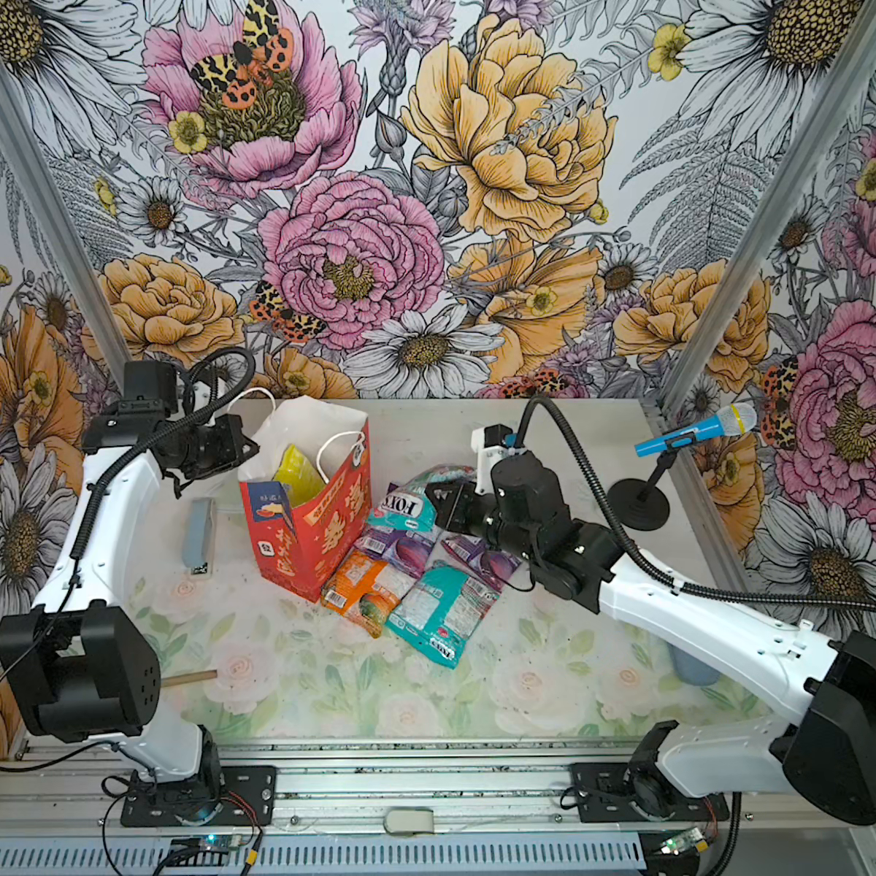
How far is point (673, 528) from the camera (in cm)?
104.1
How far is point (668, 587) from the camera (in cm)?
51.5
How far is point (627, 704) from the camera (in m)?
0.836
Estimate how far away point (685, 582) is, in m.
0.502
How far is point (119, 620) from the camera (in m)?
0.438
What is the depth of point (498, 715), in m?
0.823
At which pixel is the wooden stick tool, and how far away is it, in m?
(196, 677), 0.866 m
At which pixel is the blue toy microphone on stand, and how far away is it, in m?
(636, 504), 1.049 m
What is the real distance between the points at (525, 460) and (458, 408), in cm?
64.6
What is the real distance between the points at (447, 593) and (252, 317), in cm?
65.2
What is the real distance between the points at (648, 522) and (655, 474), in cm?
10.2
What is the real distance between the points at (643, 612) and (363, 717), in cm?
47.5
